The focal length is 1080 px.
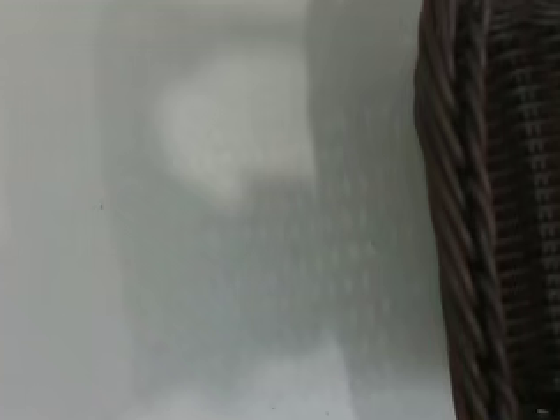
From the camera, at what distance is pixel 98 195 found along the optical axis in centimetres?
34.7

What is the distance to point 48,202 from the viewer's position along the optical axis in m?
0.345

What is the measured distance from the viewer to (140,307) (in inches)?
13.86

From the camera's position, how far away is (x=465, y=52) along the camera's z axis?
0.261 m

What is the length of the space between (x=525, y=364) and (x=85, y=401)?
0.478ft

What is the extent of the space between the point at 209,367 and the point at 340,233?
0.062 m

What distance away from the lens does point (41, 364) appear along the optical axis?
34.8 cm

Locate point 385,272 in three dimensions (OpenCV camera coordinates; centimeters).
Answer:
(3.6, 2.1, 36.4)

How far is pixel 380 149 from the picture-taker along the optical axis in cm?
36.1

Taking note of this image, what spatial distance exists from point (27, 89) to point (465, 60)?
0.146 metres

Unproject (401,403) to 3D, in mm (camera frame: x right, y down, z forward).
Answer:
(42, 67, 368)

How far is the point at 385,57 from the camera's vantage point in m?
0.359

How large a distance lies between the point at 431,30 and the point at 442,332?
0.448 ft

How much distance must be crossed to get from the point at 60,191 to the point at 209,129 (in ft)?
0.165

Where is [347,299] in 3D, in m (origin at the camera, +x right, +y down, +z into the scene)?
(0.023, 0.030, 0.363)

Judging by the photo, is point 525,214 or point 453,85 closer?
point 453,85

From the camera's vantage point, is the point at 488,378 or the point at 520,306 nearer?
the point at 488,378

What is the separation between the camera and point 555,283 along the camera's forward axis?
35.9 cm

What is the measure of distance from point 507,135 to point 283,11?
83 millimetres

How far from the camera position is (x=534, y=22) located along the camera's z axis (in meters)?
0.350

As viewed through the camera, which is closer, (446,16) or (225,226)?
(446,16)
